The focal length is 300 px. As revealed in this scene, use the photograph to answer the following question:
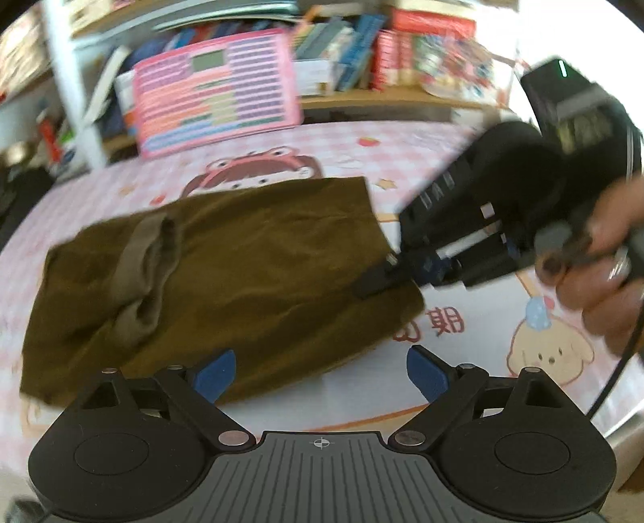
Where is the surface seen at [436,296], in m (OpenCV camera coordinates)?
(0.094, 0.015, 0.236)

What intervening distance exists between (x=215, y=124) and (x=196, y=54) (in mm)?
158

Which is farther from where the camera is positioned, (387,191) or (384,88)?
(384,88)

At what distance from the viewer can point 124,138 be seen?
1.622ft

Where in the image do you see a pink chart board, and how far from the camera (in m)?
(217, 89), 0.448 m

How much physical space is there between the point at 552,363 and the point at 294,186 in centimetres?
29.5

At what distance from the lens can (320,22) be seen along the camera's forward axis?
0.444 m

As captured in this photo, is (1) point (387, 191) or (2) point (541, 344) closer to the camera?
(2) point (541, 344)

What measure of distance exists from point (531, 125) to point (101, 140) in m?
0.744

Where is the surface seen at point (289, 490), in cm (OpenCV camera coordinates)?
(-0.6, 3.9, 4.5)

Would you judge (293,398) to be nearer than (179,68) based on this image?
Yes

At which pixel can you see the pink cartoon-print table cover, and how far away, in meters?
(463, 354), 0.200 meters

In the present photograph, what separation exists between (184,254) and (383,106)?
0.520 meters

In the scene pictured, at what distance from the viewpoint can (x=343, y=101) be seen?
510 mm

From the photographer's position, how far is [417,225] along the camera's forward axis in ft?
0.422

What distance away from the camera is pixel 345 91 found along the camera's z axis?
54.6 centimetres

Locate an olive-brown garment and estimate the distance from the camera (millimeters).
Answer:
(226, 274), 246 millimeters

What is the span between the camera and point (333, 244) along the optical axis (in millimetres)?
265

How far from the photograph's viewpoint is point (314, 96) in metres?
0.524

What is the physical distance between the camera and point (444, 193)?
4.56 inches
